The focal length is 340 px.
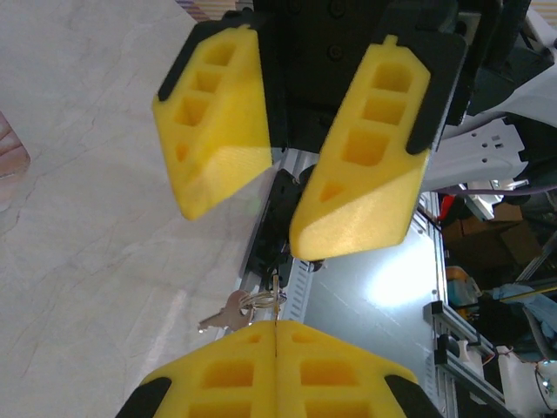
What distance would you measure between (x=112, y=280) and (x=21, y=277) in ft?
0.251

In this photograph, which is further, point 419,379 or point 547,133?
point 419,379

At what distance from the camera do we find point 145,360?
0.339 meters

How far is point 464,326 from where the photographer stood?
0.803 metres

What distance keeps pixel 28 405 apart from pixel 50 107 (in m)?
0.287

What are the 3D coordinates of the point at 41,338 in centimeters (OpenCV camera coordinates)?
(-19.9, 11.0, 29.0)

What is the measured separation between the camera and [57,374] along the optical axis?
28.8 centimetres

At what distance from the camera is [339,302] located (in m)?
0.569

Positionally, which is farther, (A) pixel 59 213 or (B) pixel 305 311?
(B) pixel 305 311

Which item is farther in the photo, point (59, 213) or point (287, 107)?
point (59, 213)

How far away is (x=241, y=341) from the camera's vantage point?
0.077 metres

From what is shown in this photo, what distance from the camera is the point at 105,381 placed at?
12.18 inches

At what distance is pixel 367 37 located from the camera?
11.8 cm

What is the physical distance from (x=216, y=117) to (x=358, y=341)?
0.549 metres

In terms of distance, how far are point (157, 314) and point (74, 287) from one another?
87 mm

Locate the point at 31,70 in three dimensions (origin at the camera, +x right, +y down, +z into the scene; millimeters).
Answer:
(-262, -152, 367)

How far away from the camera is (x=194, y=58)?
0.370ft
